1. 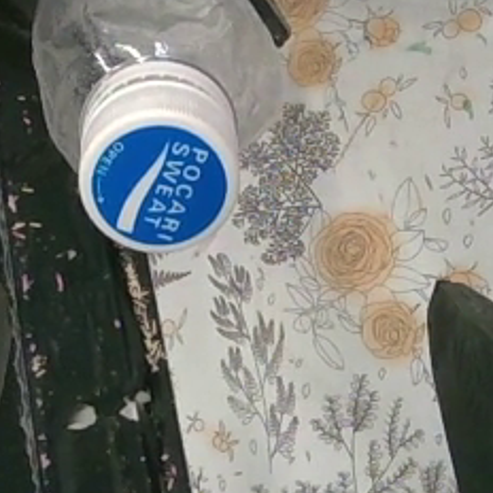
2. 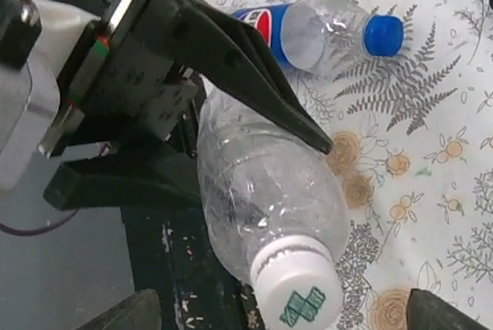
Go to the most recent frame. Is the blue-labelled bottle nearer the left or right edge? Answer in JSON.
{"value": "right"}
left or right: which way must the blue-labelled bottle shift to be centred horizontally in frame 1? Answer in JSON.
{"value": "right"}
